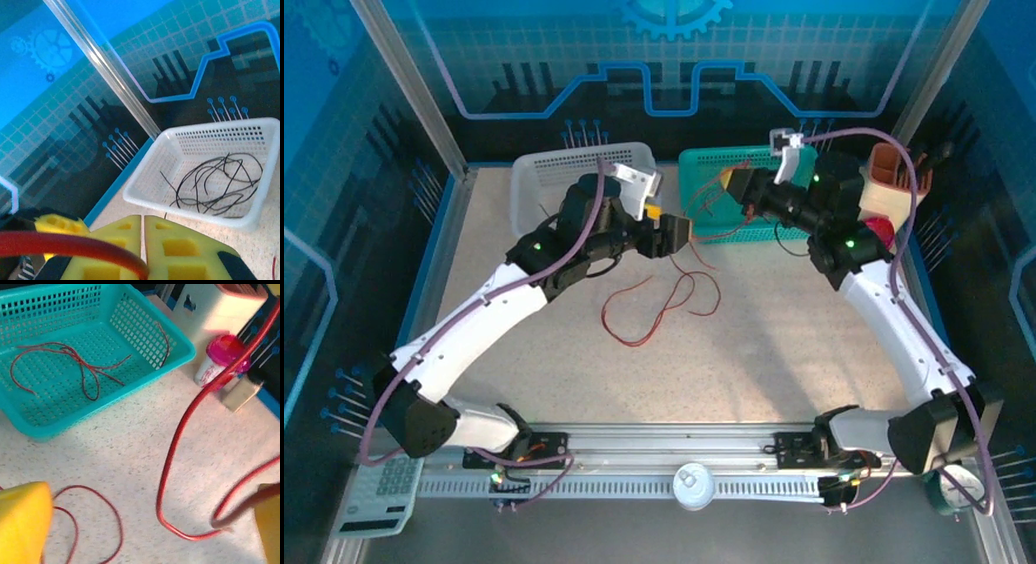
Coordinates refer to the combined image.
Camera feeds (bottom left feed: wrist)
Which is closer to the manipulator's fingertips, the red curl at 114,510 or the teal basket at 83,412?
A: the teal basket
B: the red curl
A: the teal basket
